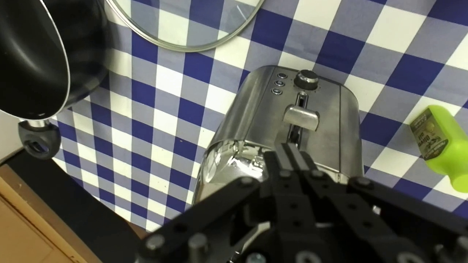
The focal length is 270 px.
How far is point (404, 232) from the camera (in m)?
0.107
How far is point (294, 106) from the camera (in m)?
0.227
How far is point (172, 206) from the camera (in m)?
0.601
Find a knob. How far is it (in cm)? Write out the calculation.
Pixel: (306, 79)
Edges: (295, 77), (317, 82)
Apparent size = sqrt((317 - 295)**2 + (82 - 77)**2) = 23 px
Real size ~ 2.5 cm
Distance = focal length * real size / apparent size = 270 * 2.5 / 23 = 29.3 cm
